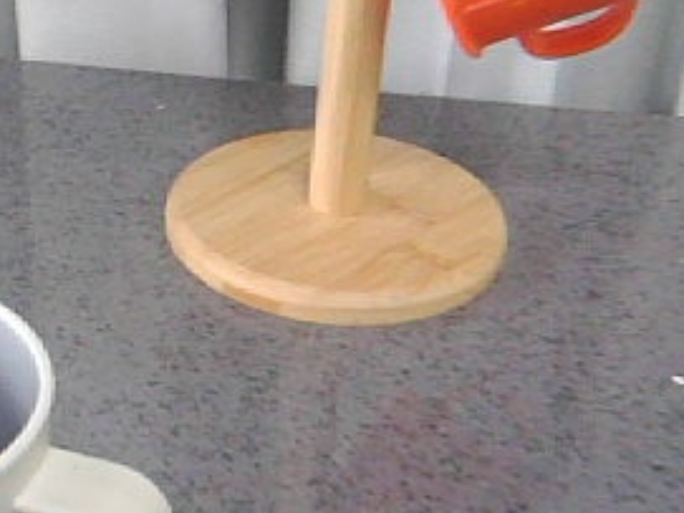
The depth of pixel column 165, row 59 is 0.612 m.
The depth of pixel column 198, row 104 is 0.583 m.
The depth of pixel column 397, row 180 is 0.510 m.
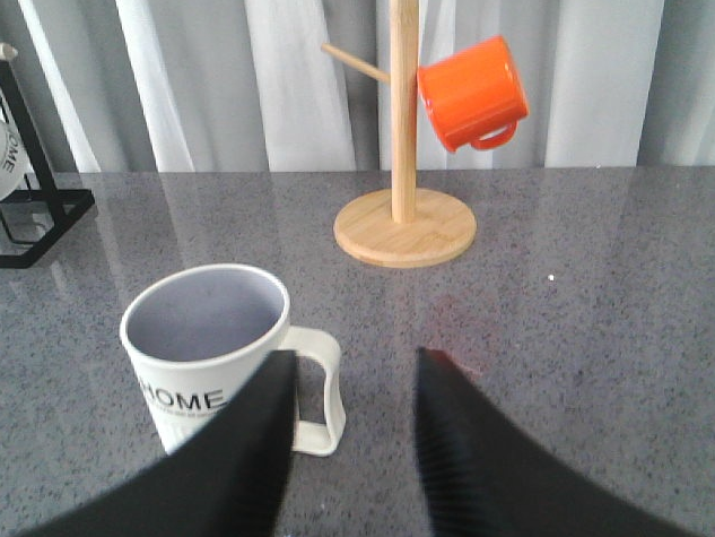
The depth of pixel column 278, row 146 is 0.650 m.
The depth of pixel column 694, row 215 is 0.522 m.
The depth of pixel column 50, row 358 is 0.403 m.
